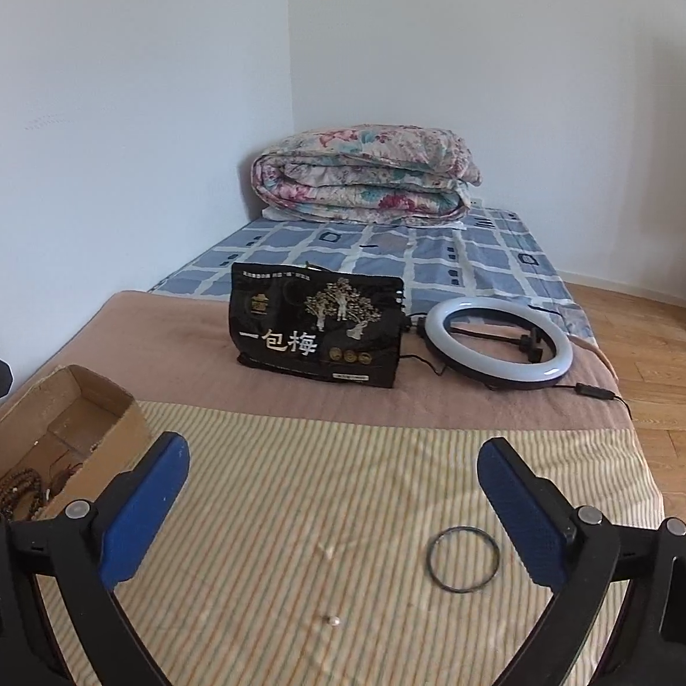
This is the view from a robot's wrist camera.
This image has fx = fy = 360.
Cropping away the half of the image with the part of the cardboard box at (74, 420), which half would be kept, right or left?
Right.

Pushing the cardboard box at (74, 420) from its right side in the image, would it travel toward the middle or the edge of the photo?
The edge.

